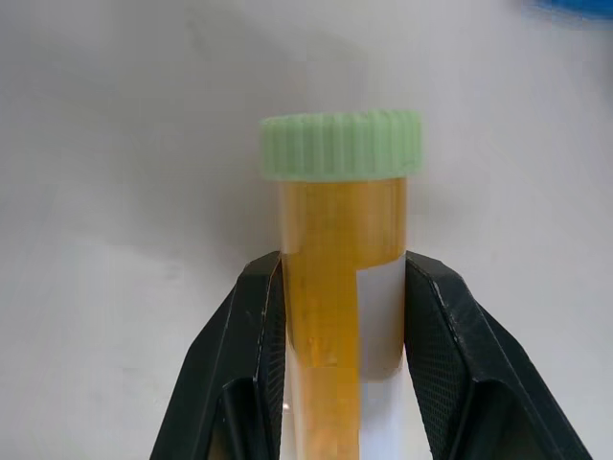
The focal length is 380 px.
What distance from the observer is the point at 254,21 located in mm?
101

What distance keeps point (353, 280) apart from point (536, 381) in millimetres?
37

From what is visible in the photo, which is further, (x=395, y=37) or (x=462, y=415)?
(x=395, y=37)

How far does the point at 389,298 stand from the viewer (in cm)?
8.6

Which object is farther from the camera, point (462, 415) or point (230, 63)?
point (230, 63)

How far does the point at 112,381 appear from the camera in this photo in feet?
0.392

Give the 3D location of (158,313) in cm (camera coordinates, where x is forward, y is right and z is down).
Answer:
(11.6, -4.6, 2.5)

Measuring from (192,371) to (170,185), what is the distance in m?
0.061

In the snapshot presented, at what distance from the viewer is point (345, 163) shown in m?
0.075

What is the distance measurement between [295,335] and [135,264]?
5.6 cm

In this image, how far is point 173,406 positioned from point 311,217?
0.043 m

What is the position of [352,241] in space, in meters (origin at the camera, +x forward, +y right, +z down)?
(0.079, 0.009, 0.002)

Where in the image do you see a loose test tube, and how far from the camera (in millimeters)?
(335,249), 80 millimeters

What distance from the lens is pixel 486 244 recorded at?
0.379 ft

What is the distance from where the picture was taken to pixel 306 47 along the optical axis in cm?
10.2

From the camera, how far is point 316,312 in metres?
0.085

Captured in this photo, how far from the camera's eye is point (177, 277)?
0.114m

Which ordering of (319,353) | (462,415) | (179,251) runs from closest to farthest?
1. (462,415)
2. (319,353)
3. (179,251)
